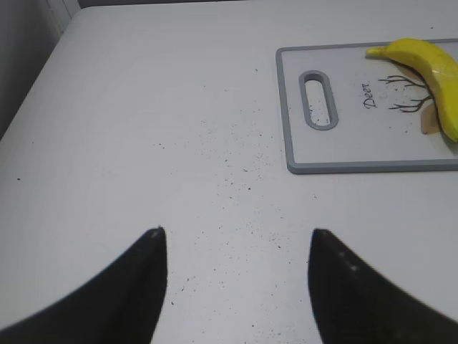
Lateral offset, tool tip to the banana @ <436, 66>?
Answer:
right 24.8 cm
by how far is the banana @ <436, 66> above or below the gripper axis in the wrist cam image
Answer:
up 2.9 cm
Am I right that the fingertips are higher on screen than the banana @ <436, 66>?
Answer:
no
